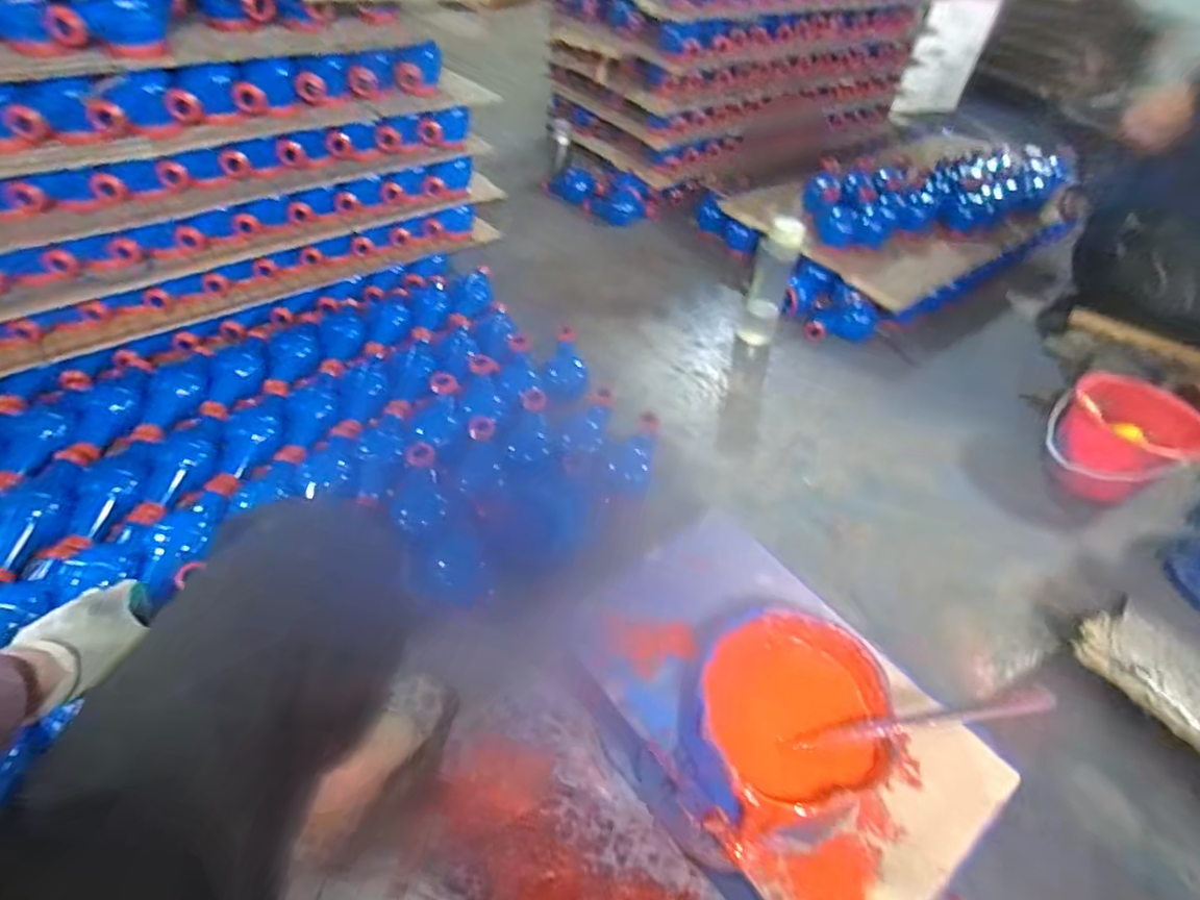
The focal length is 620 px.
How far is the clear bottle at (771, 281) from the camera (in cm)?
135.1
